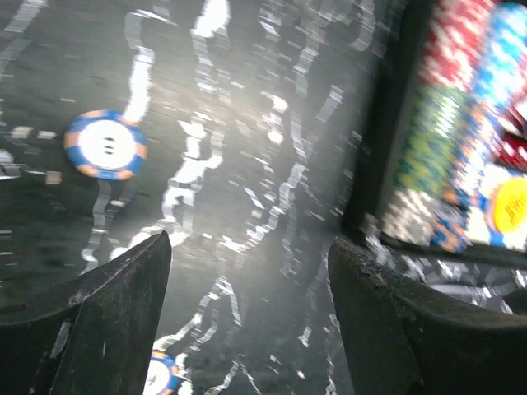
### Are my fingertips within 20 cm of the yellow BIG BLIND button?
No.

